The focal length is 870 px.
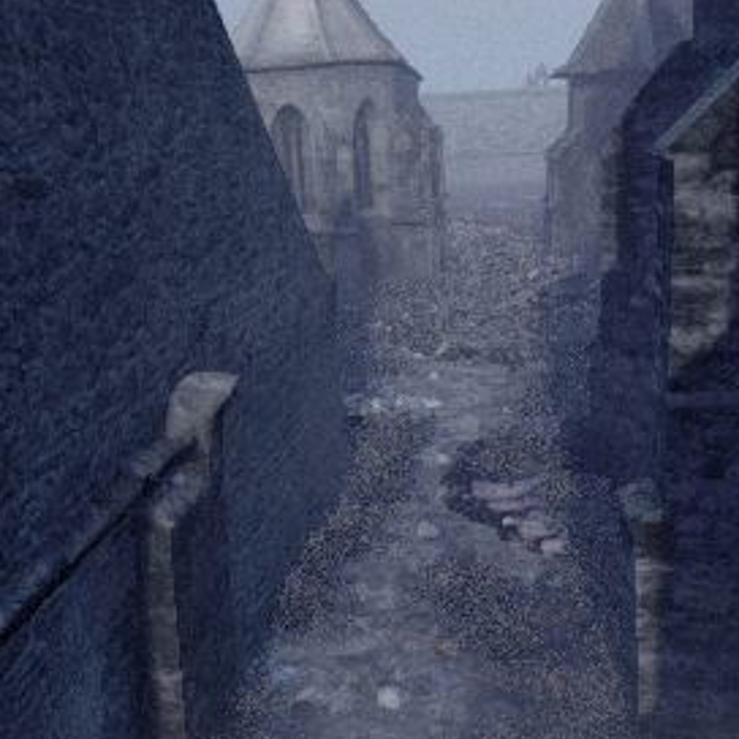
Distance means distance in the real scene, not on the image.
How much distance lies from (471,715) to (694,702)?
2.02 meters

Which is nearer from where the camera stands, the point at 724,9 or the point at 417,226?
the point at 724,9

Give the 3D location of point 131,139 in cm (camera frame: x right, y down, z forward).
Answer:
(-183, -177, 642)

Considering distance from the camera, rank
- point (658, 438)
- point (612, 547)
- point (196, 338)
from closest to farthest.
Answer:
point (658, 438)
point (196, 338)
point (612, 547)

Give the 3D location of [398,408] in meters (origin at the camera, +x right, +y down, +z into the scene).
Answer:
(0.52, 0.65, 16.99)

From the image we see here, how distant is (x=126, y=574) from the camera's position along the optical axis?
6661mm

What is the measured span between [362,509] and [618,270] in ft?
16.0

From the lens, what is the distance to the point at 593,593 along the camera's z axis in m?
10.1

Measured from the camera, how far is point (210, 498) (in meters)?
7.47

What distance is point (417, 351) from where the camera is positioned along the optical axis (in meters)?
21.0

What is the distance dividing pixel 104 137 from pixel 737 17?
21.1ft

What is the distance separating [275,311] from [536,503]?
4.74m

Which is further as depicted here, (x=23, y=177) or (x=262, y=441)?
(x=262, y=441)

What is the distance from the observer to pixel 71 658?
5.75m

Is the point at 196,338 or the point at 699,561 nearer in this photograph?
the point at 699,561

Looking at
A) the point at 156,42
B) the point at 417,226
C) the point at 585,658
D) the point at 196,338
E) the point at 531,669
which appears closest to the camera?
the point at 156,42

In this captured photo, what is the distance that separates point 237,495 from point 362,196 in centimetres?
2054

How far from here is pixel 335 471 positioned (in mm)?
12625

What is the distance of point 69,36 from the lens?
544cm

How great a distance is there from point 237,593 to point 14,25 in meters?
5.99

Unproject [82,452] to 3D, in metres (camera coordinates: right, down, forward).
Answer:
(-1.90, 0.51, 5.83)

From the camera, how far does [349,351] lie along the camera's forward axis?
2067 cm

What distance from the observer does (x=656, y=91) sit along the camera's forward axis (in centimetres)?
1050
